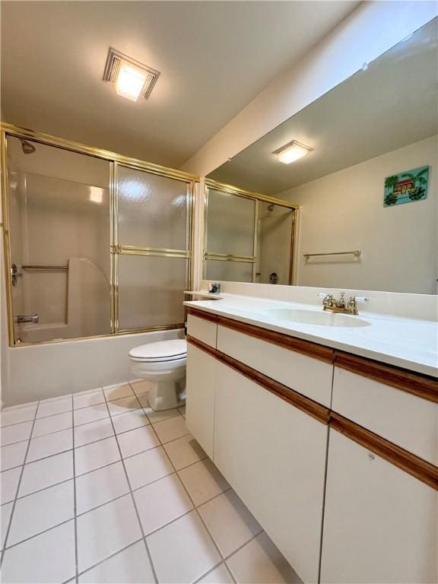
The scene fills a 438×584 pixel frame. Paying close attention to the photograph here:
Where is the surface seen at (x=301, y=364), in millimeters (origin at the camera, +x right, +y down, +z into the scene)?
(230, 202, 623)

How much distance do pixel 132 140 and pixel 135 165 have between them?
28cm

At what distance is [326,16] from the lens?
108cm

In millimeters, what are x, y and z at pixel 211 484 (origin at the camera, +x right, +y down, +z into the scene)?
(-34, 902, 1048)

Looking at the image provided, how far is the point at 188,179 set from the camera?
7.45 ft

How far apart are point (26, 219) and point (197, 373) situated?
7.51 feet

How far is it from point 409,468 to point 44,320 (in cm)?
276

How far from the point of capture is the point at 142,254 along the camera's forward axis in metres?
2.21

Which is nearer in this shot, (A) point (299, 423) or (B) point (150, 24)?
(A) point (299, 423)

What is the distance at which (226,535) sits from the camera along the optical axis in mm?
847

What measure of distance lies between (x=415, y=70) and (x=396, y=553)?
5.01 feet

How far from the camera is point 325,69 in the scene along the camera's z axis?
117 centimetres

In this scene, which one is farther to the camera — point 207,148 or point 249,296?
point 207,148

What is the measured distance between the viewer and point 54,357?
5.66 ft

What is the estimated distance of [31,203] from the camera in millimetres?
2180

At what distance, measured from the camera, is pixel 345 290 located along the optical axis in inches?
44.3

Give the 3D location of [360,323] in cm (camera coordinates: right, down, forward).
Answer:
(55, 12, 88)

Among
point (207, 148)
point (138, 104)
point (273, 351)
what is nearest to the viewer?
point (273, 351)

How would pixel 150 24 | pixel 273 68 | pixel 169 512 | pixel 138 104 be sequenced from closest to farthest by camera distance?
1. pixel 169 512
2. pixel 150 24
3. pixel 273 68
4. pixel 138 104

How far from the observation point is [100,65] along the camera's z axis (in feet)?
4.47

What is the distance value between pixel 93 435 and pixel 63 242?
192 centimetres

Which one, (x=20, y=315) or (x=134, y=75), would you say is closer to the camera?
(x=134, y=75)

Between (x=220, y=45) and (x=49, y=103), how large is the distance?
1.34m
